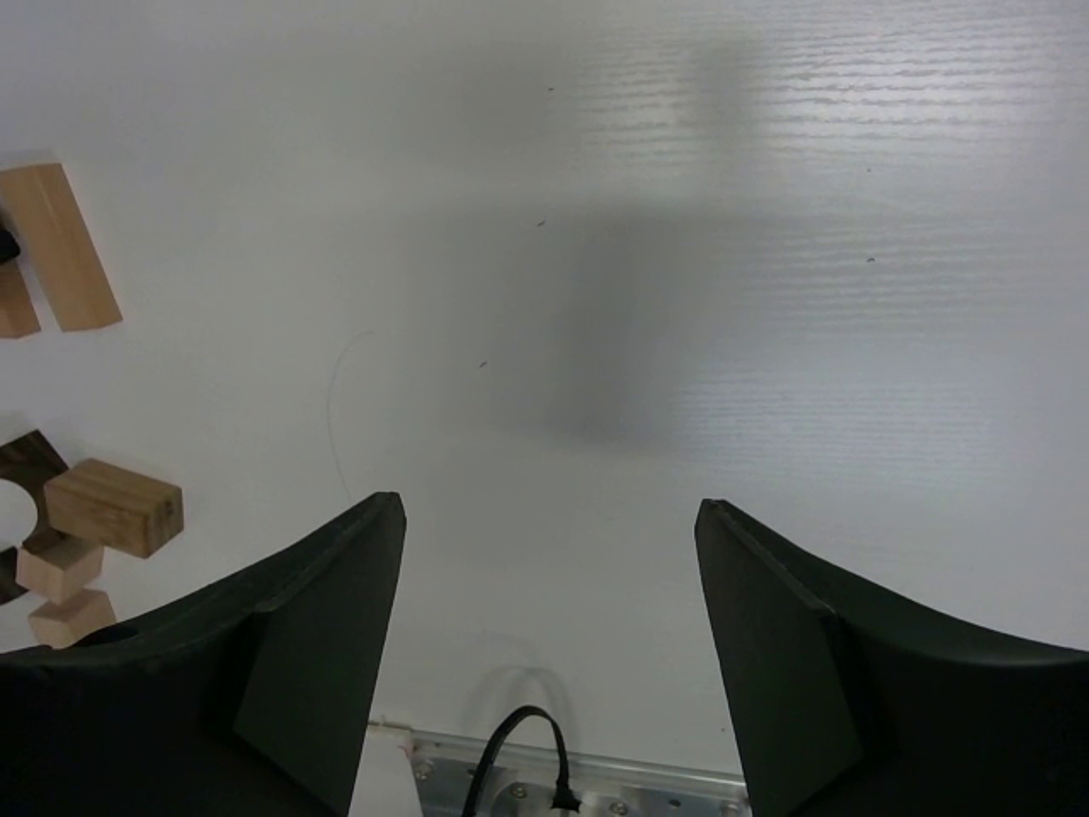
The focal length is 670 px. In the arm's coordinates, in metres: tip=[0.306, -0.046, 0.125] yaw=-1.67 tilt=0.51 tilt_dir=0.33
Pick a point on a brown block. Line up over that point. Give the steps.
Brown block: pixel (99, 502)
Spot straight below the gripper: (626, 339)
Error right in the picture ≈ -0.269 m
Error up in the picture ≈ -0.096 m
Picture right, in the arm's axes = (cos(yaw), sin(yaw)) = (cos(-1.67), sin(-1.67)) = (-0.099, -0.995)
Picture up, in the arm's axes = (-sin(yaw), cos(yaw)) = (0.995, -0.099)
Move = error right × picture right + error up × picture up = -0.269 × (-0.099, -0.995) + (-0.096) × (0.995, -0.099) = (-0.069, 0.277) m
New position = tip + move = (0.306, -0.046) + (-0.069, 0.277) = (0.237, 0.231) m
Distance to move = √((-0.069)² + 0.277²) = 0.285 m
Lined up before moving (within 0.02 m)? 0.285 ≥ 0.02, so no
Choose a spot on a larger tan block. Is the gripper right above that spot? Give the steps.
Larger tan block: pixel (58, 625)
Spot straight below the gripper: (626, 339)
Error right in the picture ≈ -0.331 m
Error up in the picture ≈ -0.189 m
Picture right, in the arm's axes = (cos(yaw), sin(yaw)) = (cos(-1.67), sin(-1.67)) = (-0.099, -0.995)
Picture up, in the arm's axes = (-sin(yaw), cos(yaw)) = (0.995, -0.099)
Move = error right × picture right + error up × picture up = -0.331 × (-0.099, -0.995) + (-0.189) × (0.995, -0.099) = (-0.155, 0.348) m
New position = tip + move = (0.306, -0.046) + (-0.155, 0.348) = (0.151, 0.302) m
Distance to move = √((-0.155)² + 0.348²) = 0.381 m
Lined up (within 0.02 m)? 0.381 ≥ 0.02, so no
